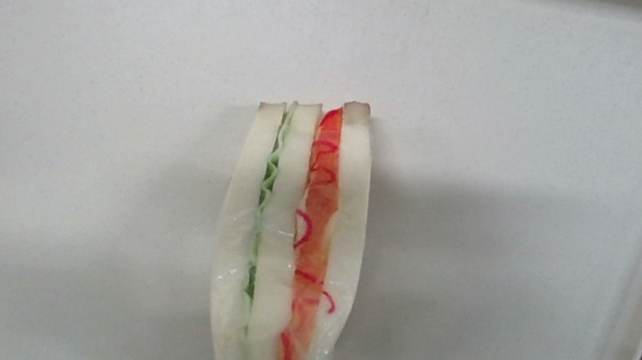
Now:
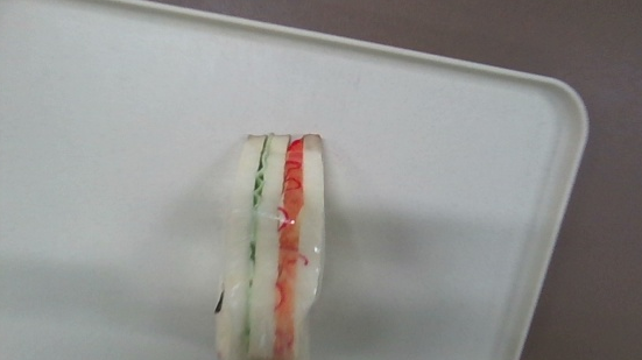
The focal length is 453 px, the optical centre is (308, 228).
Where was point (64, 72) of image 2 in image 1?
[23, 2]
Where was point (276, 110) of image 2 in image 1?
[312, 54]
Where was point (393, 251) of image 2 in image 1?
[464, 247]
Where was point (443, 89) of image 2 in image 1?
[546, 22]
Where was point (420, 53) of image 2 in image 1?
out of view
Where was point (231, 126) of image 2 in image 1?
[250, 77]
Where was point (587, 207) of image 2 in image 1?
out of view
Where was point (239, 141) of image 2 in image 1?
[261, 98]
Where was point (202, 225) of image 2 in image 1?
[211, 211]
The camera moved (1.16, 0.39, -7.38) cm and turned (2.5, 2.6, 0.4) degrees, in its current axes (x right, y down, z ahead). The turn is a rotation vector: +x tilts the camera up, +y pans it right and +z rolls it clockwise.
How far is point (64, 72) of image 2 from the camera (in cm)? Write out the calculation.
In image 1: (23, 2)
Lens distortion: small
Corrected for the turn = (23, 2) rotated by (-2.5, -2.6, -0.4) degrees = (-2, 22)
Parallax in x = -2 - 64 = -66 px
Pixels from centre = -2 - 308 = -310 px
Depth = (focal length × move right - pixels from centre × move ahead) / parallax = (453 × 1.16 - (-310) × (-7.38)) / (-66) = (525.48 - 2287.8) / (-66) = -1762.32 / (-66) = 26.7 cm
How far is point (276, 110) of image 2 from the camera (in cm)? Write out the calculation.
In image 1: (312, 54)
Lens distortion: small
Corrected for the turn = (312, 54) rotated by (-2.5, -2.6, -0.4) degrees = (290, 76)
Parallax in y = 76 - 110 = -34 px
Pixels from centre = 76 - 228 = -152 px
Depth = (focal length × move down - pixels from centre × move ahead) / parallax = (453 × 0.39 - (-152) × (-7.38)) / (-34) = (176.67 - 1121.76) / (-34) = -945.09 / (-34) = 27.8 cm
